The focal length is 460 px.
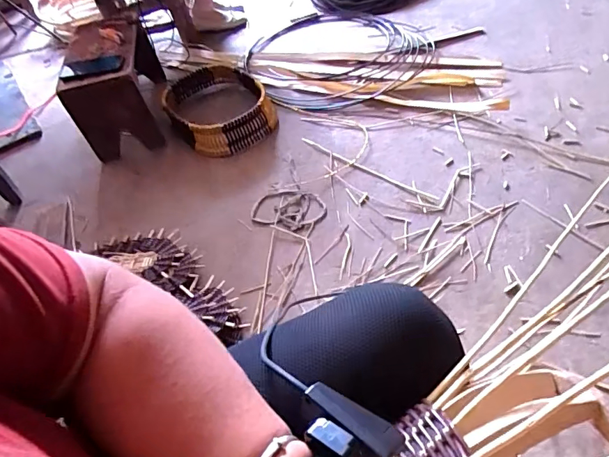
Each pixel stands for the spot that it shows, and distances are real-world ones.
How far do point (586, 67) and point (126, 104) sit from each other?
1423 millimetres

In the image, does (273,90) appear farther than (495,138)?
Yes

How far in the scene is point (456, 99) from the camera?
1.403 meters

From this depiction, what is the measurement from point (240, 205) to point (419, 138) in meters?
0.549

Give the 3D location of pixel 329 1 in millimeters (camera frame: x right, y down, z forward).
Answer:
(117, -1072, 2076)

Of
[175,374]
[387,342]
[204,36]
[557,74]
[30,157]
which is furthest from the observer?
[204,36]

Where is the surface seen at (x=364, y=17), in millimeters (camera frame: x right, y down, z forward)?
(243, -859, 1785)

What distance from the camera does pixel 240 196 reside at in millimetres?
1283

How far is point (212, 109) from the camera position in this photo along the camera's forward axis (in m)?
1.684

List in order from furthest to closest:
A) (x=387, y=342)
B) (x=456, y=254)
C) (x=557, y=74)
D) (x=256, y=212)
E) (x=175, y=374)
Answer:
(x=557, y=74)
(x=256, y=212)
(x=456, y=254)
(x=387, y=342)
(x=175, y=374)

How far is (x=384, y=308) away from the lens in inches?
17.49

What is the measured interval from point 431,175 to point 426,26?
0.859 meters

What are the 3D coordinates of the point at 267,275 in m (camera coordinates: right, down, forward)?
(-0.082, 0.105, 1.082)

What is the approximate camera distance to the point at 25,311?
263 mm

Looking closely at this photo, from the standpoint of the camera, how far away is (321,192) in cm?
119.9

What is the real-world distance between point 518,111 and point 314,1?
4.155ft

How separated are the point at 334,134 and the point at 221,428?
1157mm

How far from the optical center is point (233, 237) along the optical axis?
118.6cm

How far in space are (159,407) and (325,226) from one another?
33.80 inches

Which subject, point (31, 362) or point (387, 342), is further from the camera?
point (387, 342)

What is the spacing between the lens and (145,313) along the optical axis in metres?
0.323

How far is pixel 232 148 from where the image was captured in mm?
1378

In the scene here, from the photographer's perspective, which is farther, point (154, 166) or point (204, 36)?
point (204, 36)
